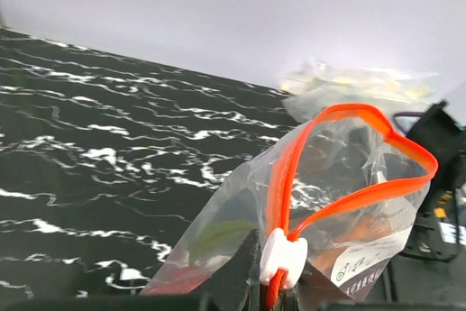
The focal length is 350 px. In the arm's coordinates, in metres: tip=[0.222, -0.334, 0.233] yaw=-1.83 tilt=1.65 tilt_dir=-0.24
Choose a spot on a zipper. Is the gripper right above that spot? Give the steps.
Zipper: at (277, 190)
Where the gripper would land: (275, 243)
Error right in the image ≈ -0.007 m
Error up in the image ≈ -0.007 m, after correcting for the viewing angle (in raw pixels, the point is above the landing spot)
Image right, in the arm's axes = (cos(yaw), sin(yaw)) = (cos(-1.83), sin(-1.83)) = (-0.256, -0.967)
Image up, in the arm's axes = (-sin(yaw), cos(yaw)) = (0.967, -0.256)
Move = error right × image right + error up × image up = -0.007 × (-0.256, -0.967) + (-0.007) × (0.967, -0.256) = (-0.005, 0.009) m
New position = tip + move = (0.222, -0.334) + (-0.005, 0.009) = (0.217, -0.325) m
Distance to move = √((-0.005)² + 0.009²) = 0.010 m
Lined up (within 0.02 m)? 0.010 < 0.02, so yes
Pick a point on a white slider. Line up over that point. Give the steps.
White slider: at (283, 258)
Where the gripper would land: (275, 243)
Error right in the image ≈ -0.006 m, after correcting for the viewing angle (in raw pixels, the point is right of the landing spot)
Error up in the image ≈ -0.039 m
Image right, in the arm's axes = (cos(yaw), sin(yaw)) = (cos(-1.83), sin(-1.83)) = (-0.256, -0.967)
Image up, in the arm's axes = (-sin(yaw), cos(yaw)) = (0.967, -0.256)
Move = error right × image right + error up × image up = -0.006 × (-0.256, -0.967) + (-0.039) × (0.967, -0.256) = (-0.036, 0.016) m
New position = tip + move = (0.222, -0.334) + (-0.036, 0.016) = (0.186, -0.318) m
Distance to move = √((-0.036)² + 0.016²) = 0.039 m
Lined up already (within 0.02 m)? 0.039 ≥ 0.02, so no
